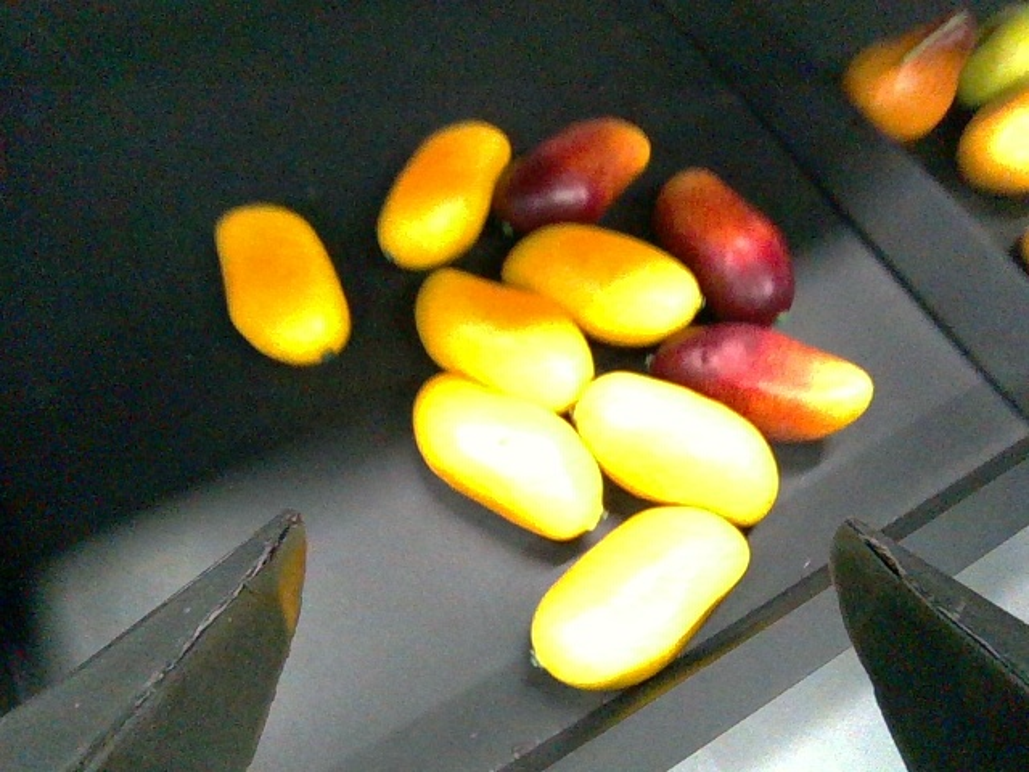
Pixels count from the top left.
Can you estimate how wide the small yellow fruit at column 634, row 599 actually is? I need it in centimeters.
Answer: 6 cm
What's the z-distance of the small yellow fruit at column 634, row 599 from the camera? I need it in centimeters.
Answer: 30 cm
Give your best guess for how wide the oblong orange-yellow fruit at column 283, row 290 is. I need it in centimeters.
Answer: 6 cm
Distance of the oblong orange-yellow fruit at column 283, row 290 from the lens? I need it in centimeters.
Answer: 36 cm
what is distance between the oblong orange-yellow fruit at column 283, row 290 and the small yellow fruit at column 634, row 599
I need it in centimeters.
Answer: 25 cm
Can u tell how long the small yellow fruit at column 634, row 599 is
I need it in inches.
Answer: 4 in
